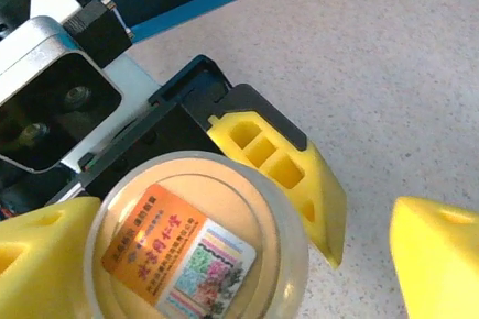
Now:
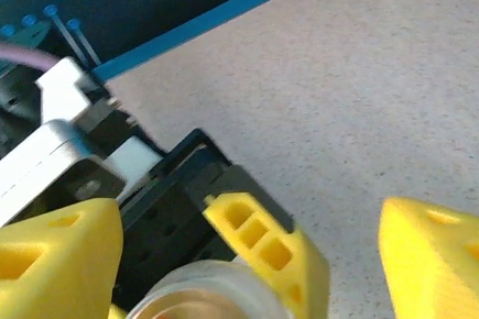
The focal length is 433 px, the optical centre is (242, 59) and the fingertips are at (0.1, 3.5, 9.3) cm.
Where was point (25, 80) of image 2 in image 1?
[15, 3]
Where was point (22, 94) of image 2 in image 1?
[12, 19]
